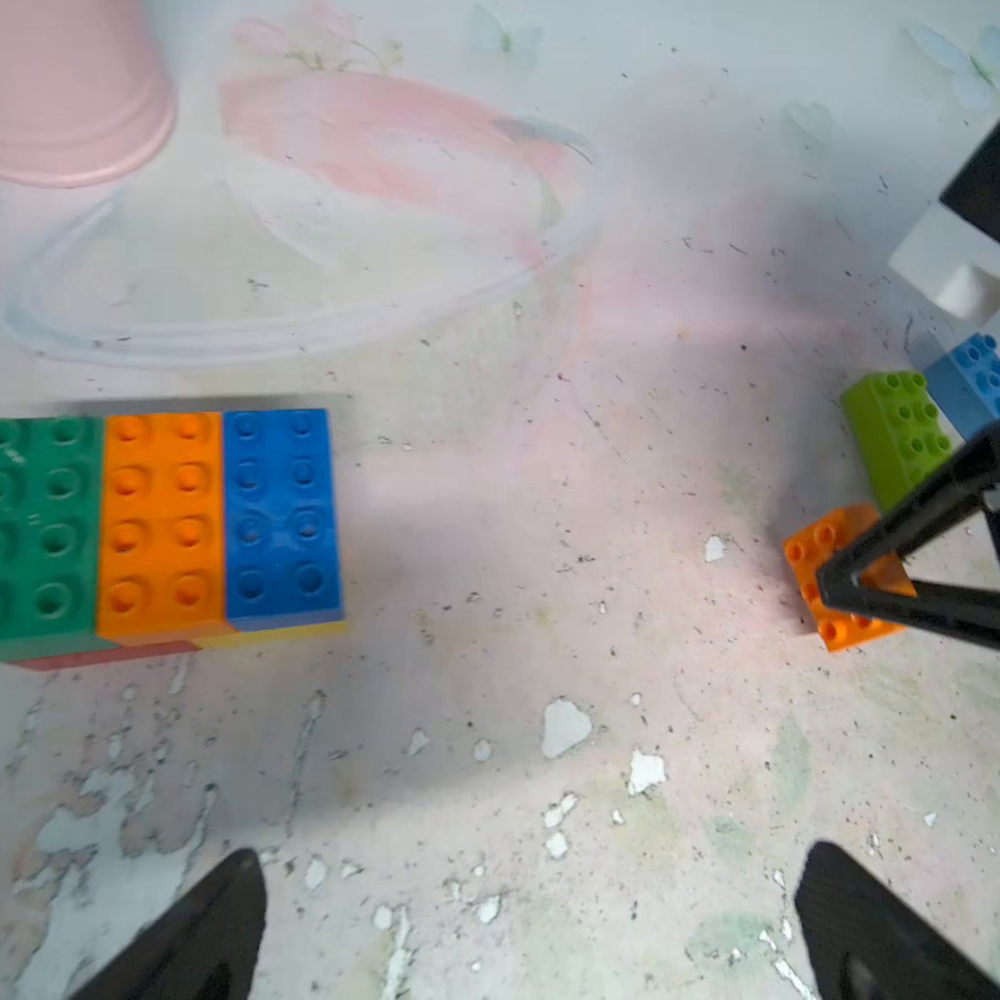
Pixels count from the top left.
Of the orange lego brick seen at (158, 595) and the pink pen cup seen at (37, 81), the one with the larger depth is the pink pen cup.
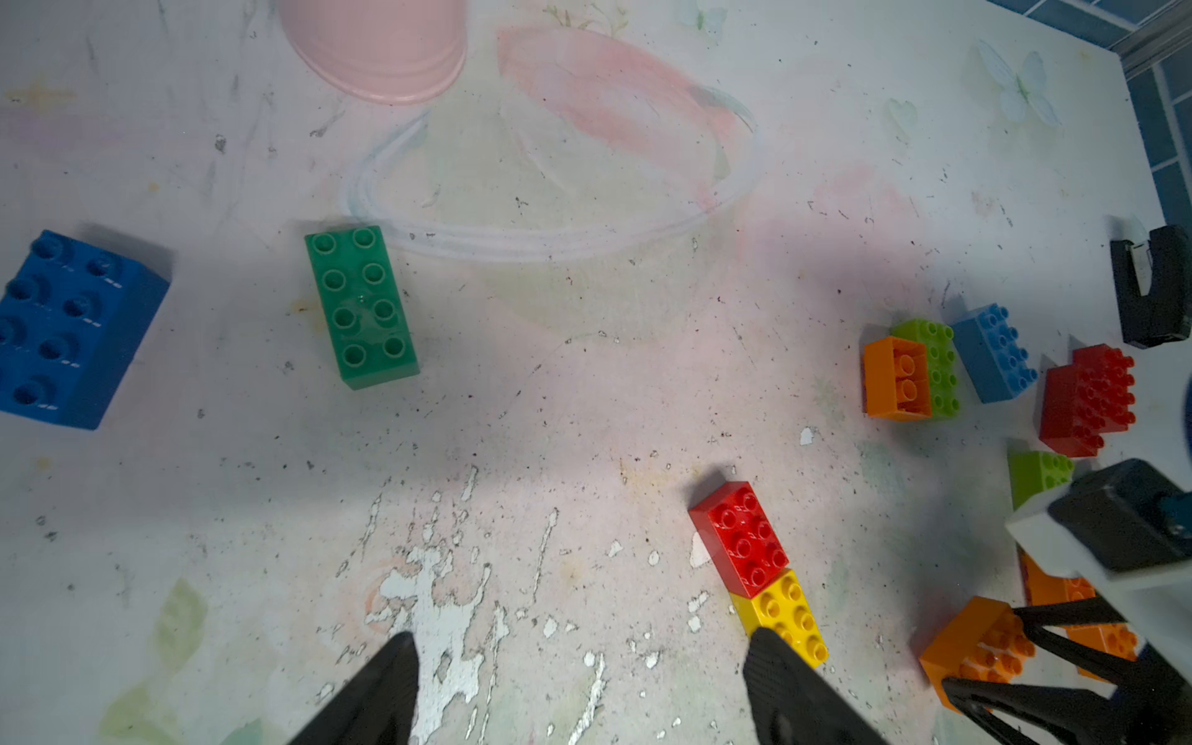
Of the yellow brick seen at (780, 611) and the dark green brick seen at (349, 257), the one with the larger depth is the yellow brick.
